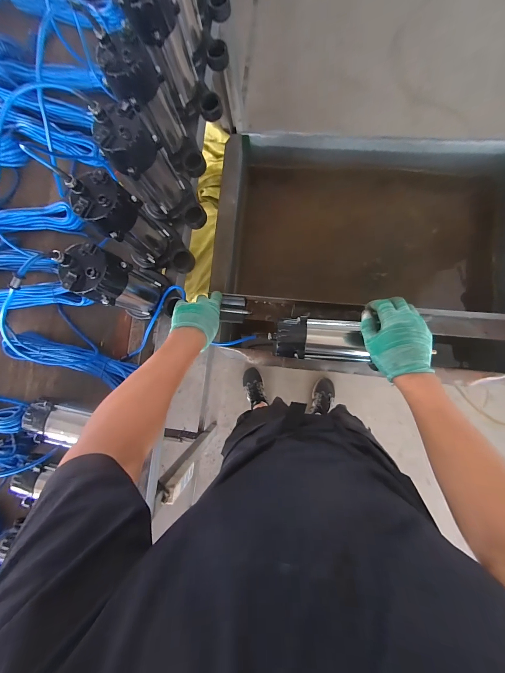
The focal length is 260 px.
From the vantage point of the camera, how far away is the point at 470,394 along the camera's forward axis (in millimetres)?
1258

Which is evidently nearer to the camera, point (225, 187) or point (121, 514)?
point (121, 514)

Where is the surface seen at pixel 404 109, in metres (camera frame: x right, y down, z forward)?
(0.795, -1.190, 1.386)

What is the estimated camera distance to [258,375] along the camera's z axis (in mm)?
1378

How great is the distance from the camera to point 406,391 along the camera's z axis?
0.402 metres

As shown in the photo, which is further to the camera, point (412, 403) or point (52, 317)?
point (52, 317)

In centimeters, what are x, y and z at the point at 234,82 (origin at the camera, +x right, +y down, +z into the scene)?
(-7.1, -99.5, 103.8)

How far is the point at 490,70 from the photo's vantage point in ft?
4.745

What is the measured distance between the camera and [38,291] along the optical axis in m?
0.630

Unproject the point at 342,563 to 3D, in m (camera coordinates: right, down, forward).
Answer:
(0.069, 0.174, 0.203)

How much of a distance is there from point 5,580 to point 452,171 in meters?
1.056

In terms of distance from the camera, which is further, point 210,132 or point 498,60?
point 498,60

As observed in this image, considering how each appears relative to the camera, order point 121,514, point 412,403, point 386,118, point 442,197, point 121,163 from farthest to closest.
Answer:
point 386,118 > point 442,197 > point 121,163 > point 412,403 > point 121,514

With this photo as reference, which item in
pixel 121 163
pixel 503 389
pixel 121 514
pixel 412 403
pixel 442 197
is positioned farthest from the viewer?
pixel 503 389

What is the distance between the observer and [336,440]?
374 mm

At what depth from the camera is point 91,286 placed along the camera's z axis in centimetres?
44.4

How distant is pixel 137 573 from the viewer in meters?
0.215

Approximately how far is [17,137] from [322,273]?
0.898 meters

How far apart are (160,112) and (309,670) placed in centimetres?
83.4

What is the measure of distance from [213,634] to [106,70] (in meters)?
0.739

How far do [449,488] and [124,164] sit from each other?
28.83 inches

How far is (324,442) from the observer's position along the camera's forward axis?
14.64 inches

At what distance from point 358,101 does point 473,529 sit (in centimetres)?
191.3
